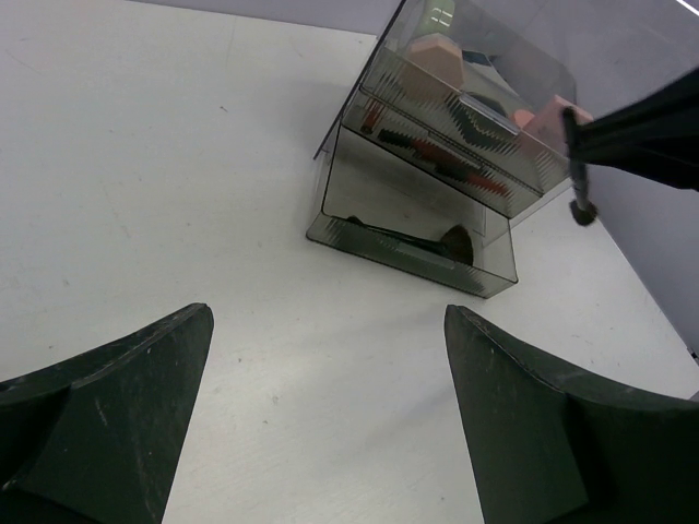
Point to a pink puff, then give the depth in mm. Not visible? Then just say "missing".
(437, 52), 407 mm
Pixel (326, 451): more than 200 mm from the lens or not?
yes
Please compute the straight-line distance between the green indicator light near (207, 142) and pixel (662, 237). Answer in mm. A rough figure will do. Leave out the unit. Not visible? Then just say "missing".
missing
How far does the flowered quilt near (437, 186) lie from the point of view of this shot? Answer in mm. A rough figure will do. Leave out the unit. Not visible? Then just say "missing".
missing
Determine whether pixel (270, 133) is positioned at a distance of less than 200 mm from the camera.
no
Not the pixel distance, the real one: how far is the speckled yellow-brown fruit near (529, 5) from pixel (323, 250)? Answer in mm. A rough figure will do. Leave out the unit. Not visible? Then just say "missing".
missing
